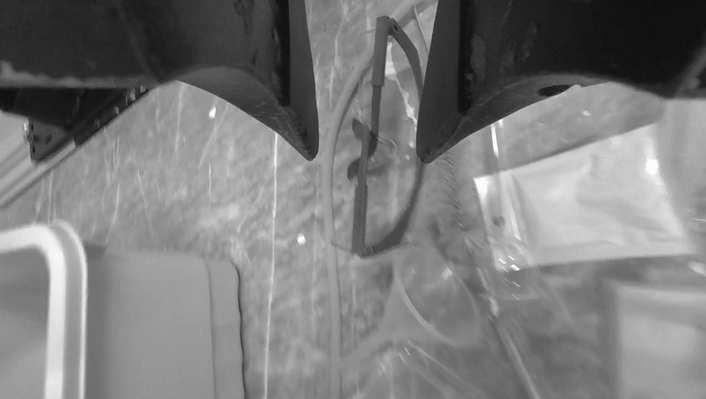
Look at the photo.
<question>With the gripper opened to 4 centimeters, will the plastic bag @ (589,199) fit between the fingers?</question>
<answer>No</answer>
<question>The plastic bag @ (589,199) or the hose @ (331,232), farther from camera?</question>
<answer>The hose</answer>
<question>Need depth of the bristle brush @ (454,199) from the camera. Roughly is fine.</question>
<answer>22 centimeters</answer>
